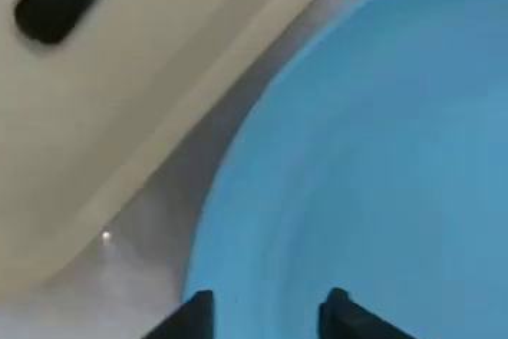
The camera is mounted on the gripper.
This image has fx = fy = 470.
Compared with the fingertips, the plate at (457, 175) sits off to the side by 0.074 metres to the right.
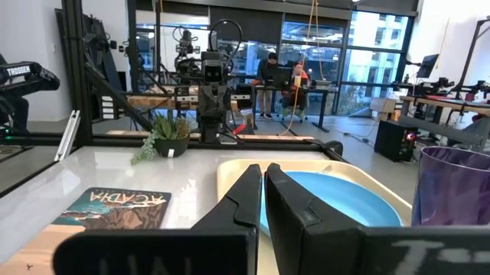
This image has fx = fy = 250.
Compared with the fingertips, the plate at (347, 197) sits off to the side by 0.195 metres to the right.
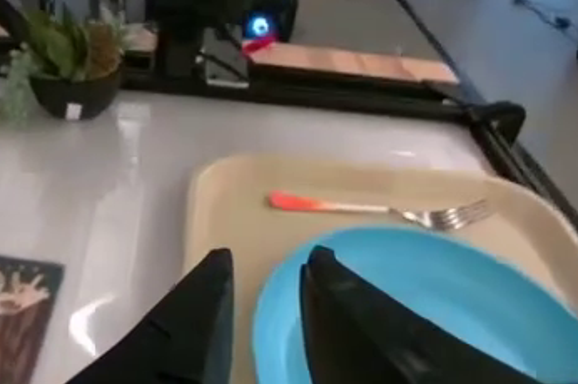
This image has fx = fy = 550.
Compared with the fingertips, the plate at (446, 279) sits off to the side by 0.165 metres to the right.
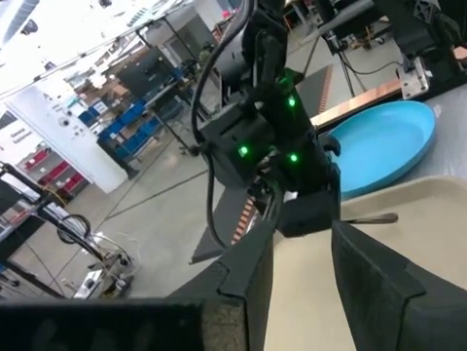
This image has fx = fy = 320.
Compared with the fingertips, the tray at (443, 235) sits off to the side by 0.198 metres to the right.
